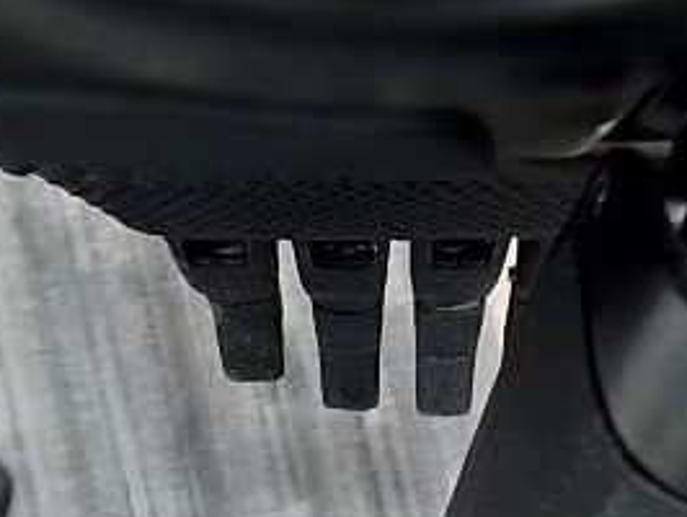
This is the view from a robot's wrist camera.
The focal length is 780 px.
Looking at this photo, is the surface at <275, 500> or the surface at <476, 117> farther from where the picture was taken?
the surface at <275, 500>
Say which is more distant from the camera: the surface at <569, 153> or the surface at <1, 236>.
the surface at <1, 236>
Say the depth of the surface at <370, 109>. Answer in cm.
6.4 cm
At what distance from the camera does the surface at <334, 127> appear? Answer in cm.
6.6 cm
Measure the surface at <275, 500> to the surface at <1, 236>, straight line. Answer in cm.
28.0 cm
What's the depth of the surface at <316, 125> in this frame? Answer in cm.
6.6 cm
